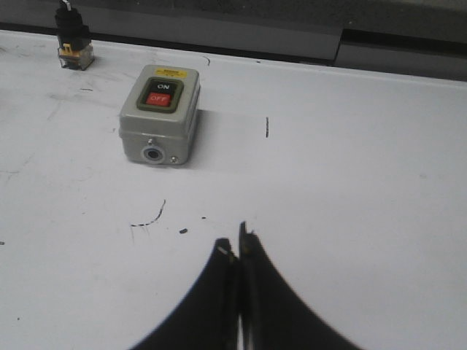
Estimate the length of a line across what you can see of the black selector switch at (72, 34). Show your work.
Real size ≈ 3.6 cm
Opposite edges: (57, 36), (89, 33)
Apparent size = √((89 - 57)² + (36 - 33)²) = 32 px
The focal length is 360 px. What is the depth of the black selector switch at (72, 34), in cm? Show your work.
Distance from the camera = focal length · real size / apparent size = 360 · 3.6 / 32 = 40.5 cm
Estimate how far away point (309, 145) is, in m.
0.371
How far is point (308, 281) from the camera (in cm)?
25.3
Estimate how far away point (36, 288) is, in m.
0.231
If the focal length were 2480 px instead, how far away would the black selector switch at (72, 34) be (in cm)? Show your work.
Distance from the camera = focal length · real size / apparent size = 2480 · 3.6 / 32 = 279.0 cm
